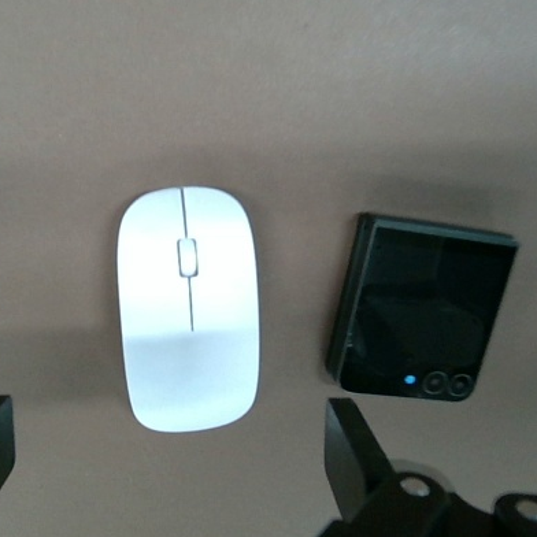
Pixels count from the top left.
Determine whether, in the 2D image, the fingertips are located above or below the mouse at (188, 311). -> Below.
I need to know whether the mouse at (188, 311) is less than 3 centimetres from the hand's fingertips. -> Nope.
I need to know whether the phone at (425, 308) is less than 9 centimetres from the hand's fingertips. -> Nope.
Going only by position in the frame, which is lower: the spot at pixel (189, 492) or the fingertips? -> The spot at pixel (189, 492).
